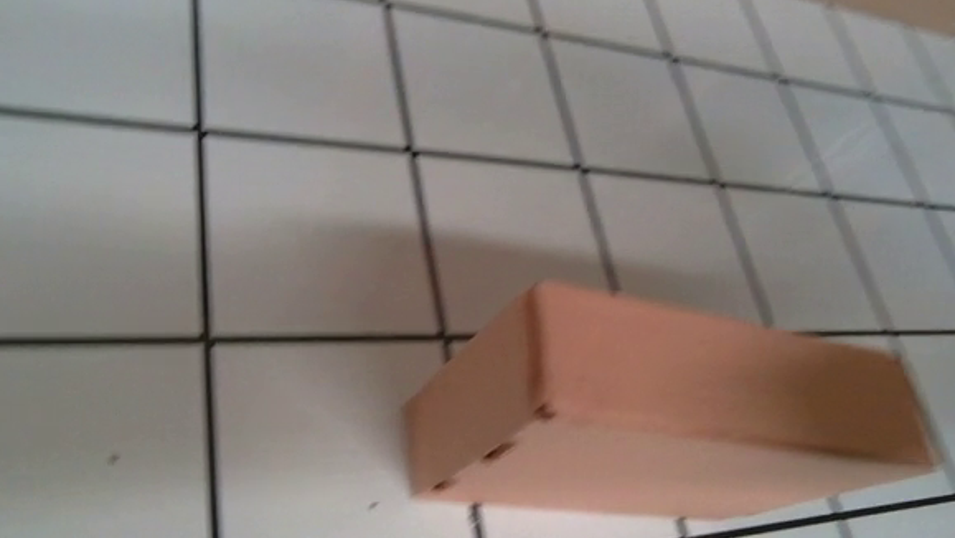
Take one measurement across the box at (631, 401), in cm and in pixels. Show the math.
Real size ≈ 17.0 cm
Opposite edges: (427, 385), (925, 425)
Size in pixels = √((925 − 427)² + (425 − 385)²) = 500 px
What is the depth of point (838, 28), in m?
0.53
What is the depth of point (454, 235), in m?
0.31
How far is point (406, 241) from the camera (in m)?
0.30
